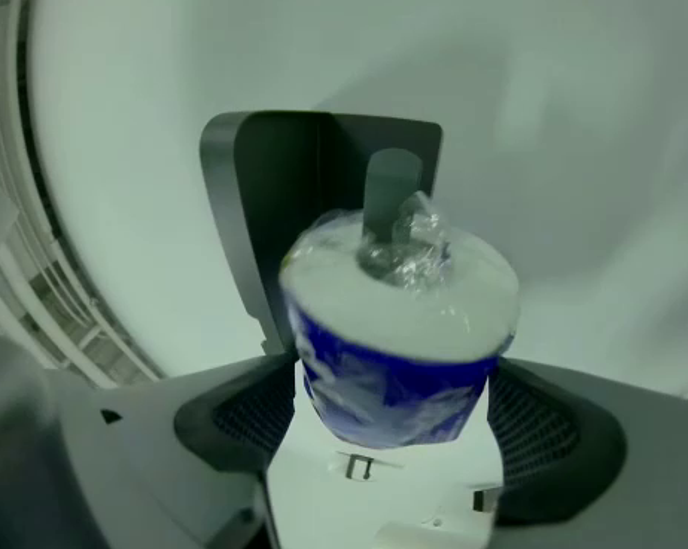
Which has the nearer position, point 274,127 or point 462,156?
point 274,127

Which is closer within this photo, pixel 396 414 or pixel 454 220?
pixel 396 414

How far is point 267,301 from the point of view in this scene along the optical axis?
0.403 feet

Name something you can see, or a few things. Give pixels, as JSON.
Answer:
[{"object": "roll", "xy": [396, 339]}]

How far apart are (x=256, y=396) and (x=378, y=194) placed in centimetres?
8.1

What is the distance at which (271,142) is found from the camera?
95mm

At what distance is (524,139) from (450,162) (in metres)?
0.05

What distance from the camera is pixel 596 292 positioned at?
0.13 metres

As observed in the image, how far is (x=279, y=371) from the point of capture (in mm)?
85

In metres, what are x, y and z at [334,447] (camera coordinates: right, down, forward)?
(-0.070, 0.746, 0.882)

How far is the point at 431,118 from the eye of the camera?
115 mm

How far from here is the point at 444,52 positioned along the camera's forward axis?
3.41 inches

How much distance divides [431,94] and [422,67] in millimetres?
18

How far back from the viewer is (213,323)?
424 mm

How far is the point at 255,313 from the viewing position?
13.5 cm

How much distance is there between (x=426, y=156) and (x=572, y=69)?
0.12 m

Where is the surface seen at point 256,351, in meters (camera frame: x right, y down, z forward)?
(-0.167, 0.147, 0.426)
